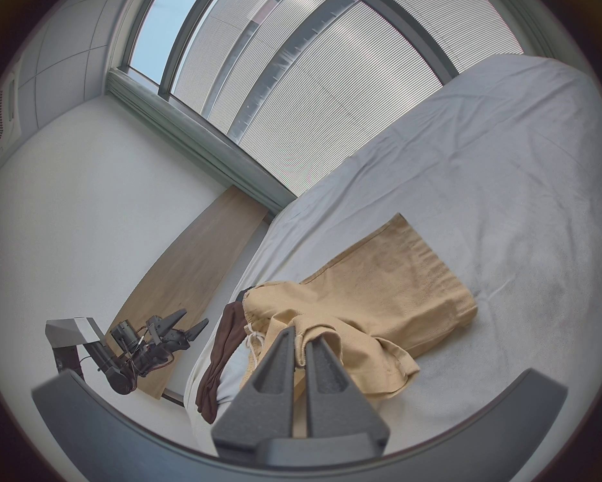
From this vantage point, how far off is the spot at pixel (153, 154)? -> 99.5 cm
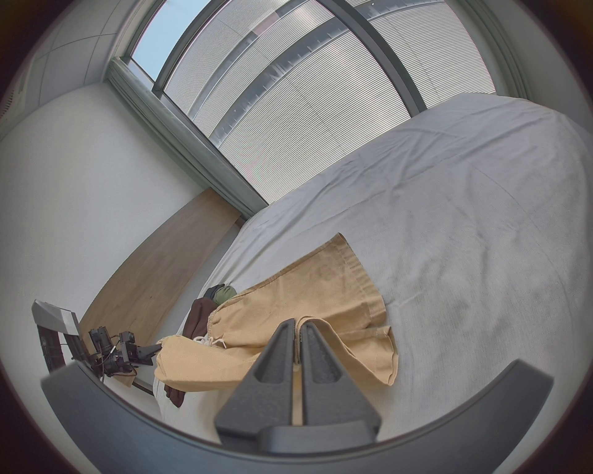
From this vantage point, how far off is the spot at pixel (180, 249)? -> 93.1 cm
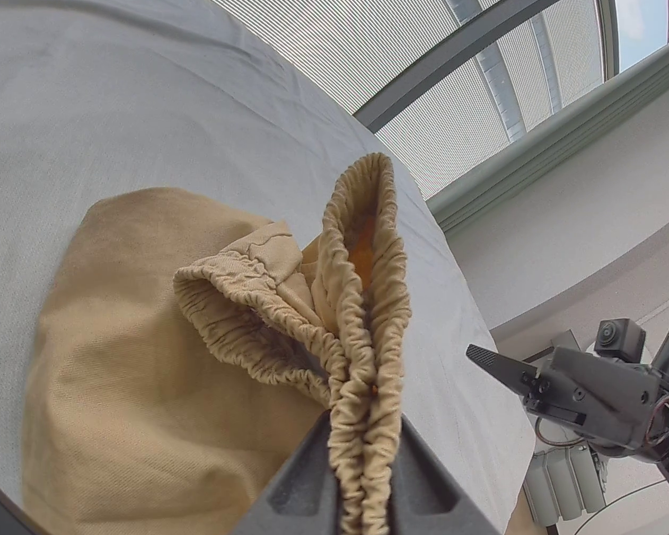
From this vantage point, how far off is the spot at pixel (607, 286)? -> 151.9 cm
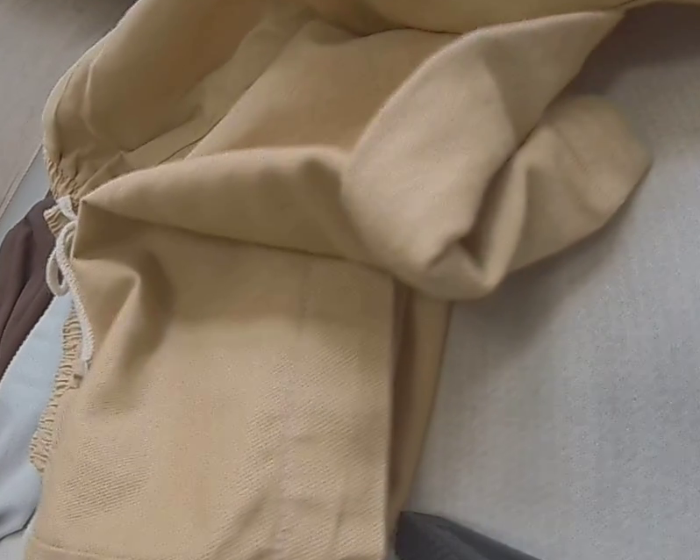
From this vantage point, how far off is the spot at pixel (442, 10)? -> 11.4 cm
